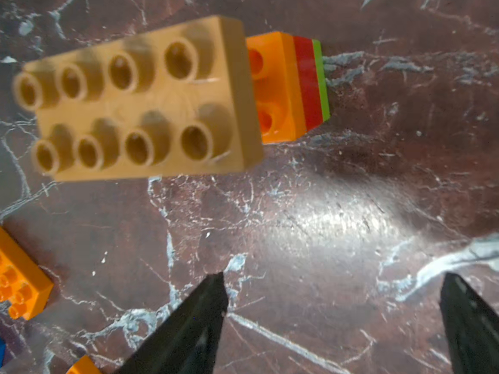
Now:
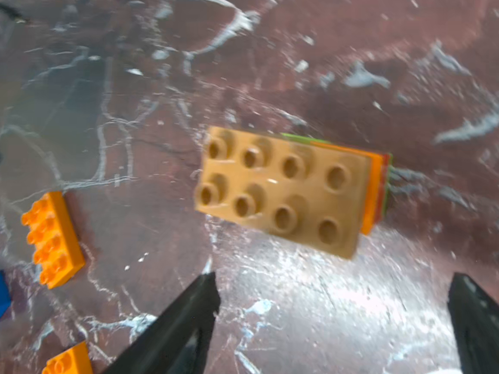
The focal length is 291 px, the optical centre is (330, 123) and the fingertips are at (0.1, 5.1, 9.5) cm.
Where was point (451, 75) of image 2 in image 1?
out of view
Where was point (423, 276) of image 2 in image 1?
[392, 169]
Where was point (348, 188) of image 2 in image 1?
[201, 67]
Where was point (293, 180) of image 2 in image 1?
[133, 90]
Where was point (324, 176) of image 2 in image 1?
[166, 65]
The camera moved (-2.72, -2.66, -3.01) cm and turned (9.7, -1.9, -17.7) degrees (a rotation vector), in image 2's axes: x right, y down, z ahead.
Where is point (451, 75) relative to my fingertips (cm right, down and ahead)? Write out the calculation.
Same point in image 1: out of view, so can't triangulate
Estimated depth: about 15.0 cm
Right of the camera: about 6.2 cm
Down from the camera: about -2.3 cm
Offset = (right, down, depth) - fingertips = (6.2, -2.3, 15.0) - (0.1, 5.1, 9.5) = (6.1, -7.4, 5.5) cm
Would the fingertips close on that exact spot? no
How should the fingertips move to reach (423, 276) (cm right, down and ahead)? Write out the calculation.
Same point in image 1: (392, 169)
Lens distortion: small
Without the rotation = (392, 169) rotated by (-9.7, 1.9, 17.7) degrees = (380, 241)
Parallax in x = 380 - 423 = -43 px
Pixels from centre = 380 - 330 = 50 px
Depth = (focal length * move right - pixels from centre * move ahead) / parallax = (291 * (-2.72) - 50 * (-3.01)) / (-43) = (-791.52 - (-150.5)) / (-43) = -641.02 / (-43) = 14.9 cm
Right of the camera: about 4.8 cm
Down from the camera: about 7.4 cm
Offset = (right, down, depth) - fingertips = (4.8, 7.4, 14.9) - (0.1, 5.1, 9.5) = (4.7, 2.3, 5.4) cm
Would the fingertips close on that exact spot? no
